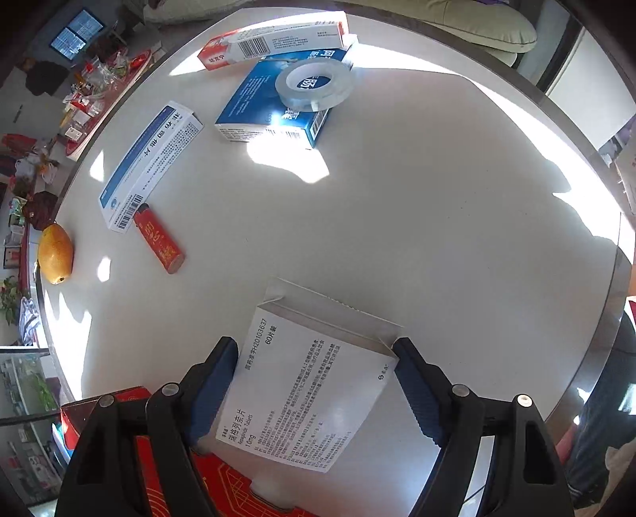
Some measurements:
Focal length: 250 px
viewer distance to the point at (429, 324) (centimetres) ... 14.1
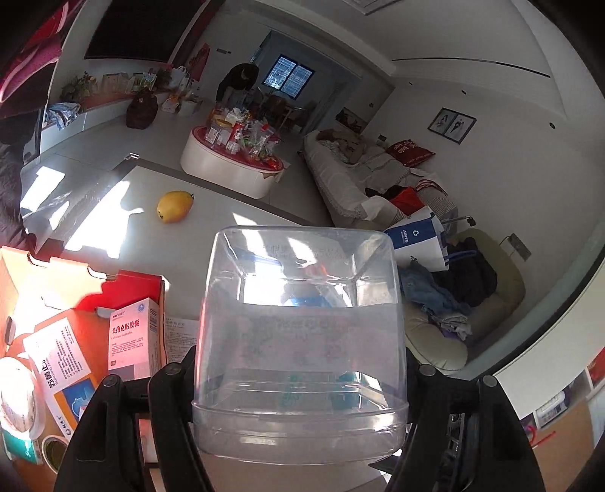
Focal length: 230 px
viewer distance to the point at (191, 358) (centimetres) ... 8.0
